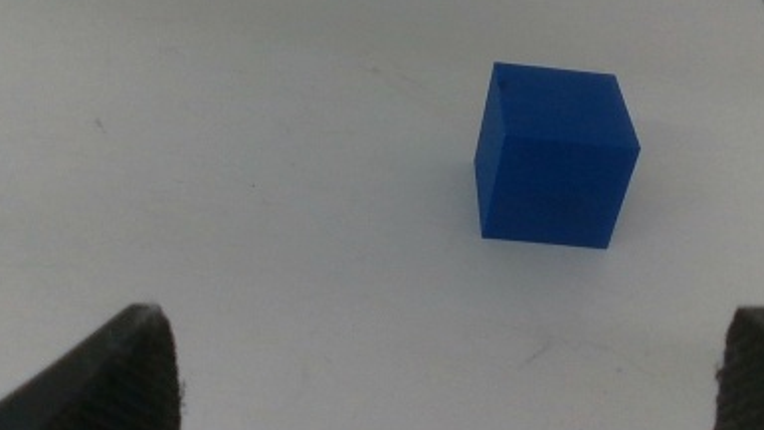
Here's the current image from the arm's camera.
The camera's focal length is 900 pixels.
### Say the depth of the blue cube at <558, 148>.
roughly 32.9 centimeters

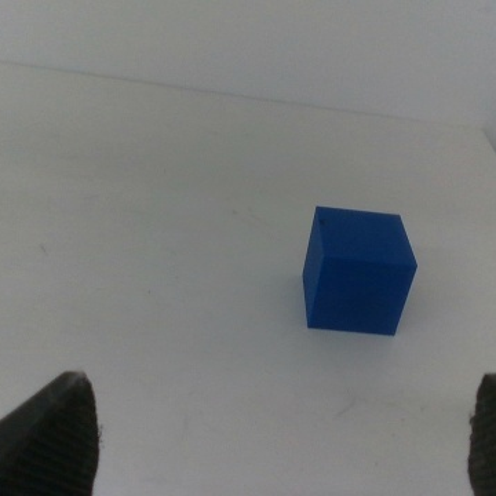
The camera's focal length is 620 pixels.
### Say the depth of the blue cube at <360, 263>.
roughly 33.0 centimeters

